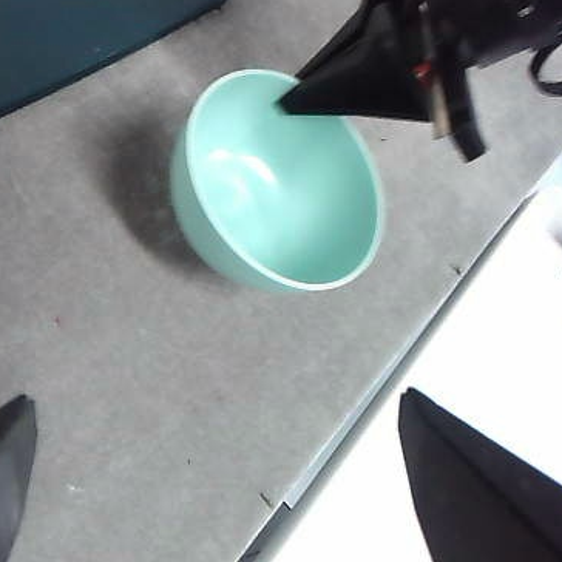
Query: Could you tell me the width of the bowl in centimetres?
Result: about 11.9 cm
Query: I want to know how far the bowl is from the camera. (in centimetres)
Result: about 42.4 cm
